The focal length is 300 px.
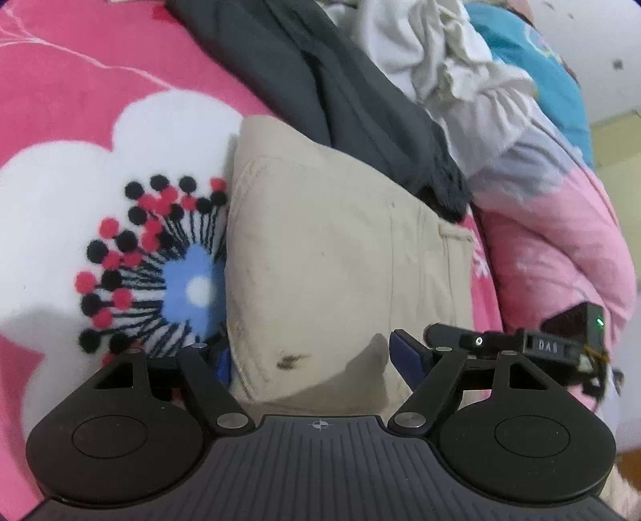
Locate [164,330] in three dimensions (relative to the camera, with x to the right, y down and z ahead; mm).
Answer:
(-69, 28, 120)

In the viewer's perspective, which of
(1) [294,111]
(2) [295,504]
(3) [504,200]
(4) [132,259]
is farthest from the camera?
(3) [504,200]

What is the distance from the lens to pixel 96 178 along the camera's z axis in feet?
0.358

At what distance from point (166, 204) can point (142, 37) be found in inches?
5.36

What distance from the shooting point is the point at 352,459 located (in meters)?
0.052

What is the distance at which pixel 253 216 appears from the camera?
13.2 cm

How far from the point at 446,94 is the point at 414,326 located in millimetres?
356

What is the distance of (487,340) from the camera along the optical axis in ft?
0.546

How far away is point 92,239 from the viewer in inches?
4.12

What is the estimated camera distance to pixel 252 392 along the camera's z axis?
11.0cm

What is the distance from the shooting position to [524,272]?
395 millimetres

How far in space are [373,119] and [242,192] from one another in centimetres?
15.5

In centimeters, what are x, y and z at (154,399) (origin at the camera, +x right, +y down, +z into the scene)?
(-4.3, 3.4, 6.5)

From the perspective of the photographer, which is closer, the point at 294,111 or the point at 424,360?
the point at 424,360

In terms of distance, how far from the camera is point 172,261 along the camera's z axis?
0.130m

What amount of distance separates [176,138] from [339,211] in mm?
100

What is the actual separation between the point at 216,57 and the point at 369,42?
17.3cm

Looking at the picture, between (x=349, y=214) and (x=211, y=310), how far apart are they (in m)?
0.088

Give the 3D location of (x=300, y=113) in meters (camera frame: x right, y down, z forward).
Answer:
(-0.015, -0.114, 0.204)

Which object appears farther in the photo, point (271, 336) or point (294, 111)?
point (294, 111)

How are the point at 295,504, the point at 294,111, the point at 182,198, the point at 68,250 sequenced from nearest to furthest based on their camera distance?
the point at 295,504, the point at 68,250, the point at 182,198, the point at 294,111

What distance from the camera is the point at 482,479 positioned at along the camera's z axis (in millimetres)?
42

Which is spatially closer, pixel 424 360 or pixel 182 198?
pixel 424 360
